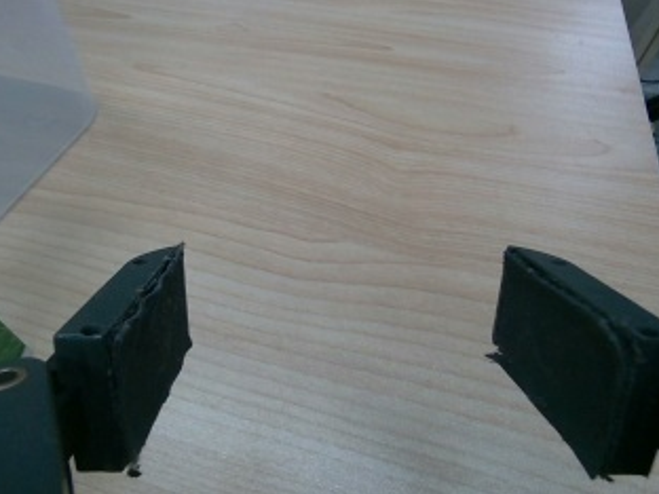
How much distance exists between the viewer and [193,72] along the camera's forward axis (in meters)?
0.259

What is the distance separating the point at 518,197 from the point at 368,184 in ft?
0.211

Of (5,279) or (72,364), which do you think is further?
(5,279)

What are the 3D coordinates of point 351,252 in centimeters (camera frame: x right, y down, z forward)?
(0.8, 0.2, 18.2)

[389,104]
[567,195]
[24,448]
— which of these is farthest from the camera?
[389,104]

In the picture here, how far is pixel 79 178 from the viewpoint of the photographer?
0.669ft

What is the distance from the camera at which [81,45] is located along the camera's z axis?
10.90 inches

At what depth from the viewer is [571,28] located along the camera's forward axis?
11.65 inches

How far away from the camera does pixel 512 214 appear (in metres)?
0.196

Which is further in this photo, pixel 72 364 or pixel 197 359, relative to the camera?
pixel 197 359

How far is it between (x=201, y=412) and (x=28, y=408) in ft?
0.306

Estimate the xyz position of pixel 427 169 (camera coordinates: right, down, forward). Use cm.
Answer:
(4.4, -3.5, 21.2)

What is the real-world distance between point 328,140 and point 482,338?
11.7 cm

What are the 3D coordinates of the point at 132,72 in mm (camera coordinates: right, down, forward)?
(-115, -101, 259)

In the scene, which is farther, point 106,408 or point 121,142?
point 121,142

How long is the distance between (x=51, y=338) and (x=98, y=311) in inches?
4.25

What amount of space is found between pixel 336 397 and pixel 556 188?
0.135 metres

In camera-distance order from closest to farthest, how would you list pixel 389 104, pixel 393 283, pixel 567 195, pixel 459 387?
pixel 459 387
pixel 393 283
pixel 567 195
pixel 389 104

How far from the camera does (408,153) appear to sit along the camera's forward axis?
0.218m

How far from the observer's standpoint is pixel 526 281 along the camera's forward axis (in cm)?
9.1

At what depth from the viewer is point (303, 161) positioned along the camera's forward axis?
0.213m

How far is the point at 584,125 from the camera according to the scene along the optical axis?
23.4cm

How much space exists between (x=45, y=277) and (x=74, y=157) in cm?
7.1
